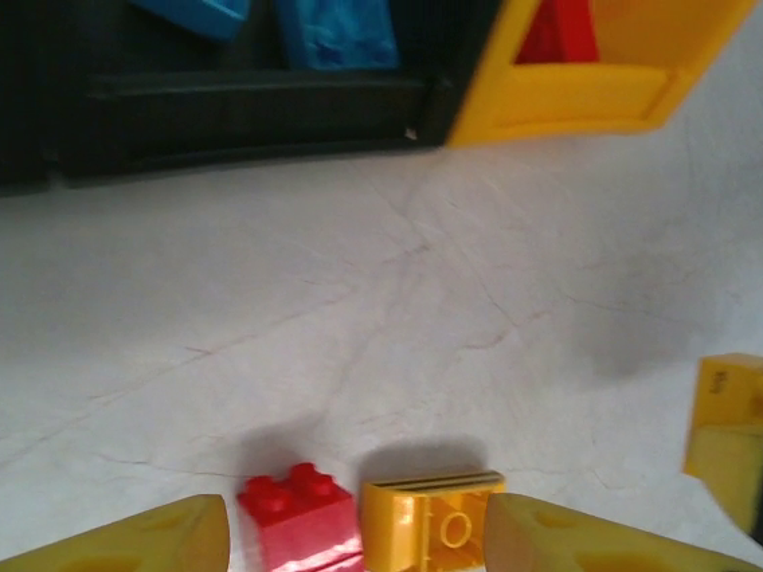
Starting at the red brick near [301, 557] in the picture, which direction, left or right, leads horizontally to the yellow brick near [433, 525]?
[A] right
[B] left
[A]
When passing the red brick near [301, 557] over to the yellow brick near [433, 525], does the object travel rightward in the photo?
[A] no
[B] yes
[B]
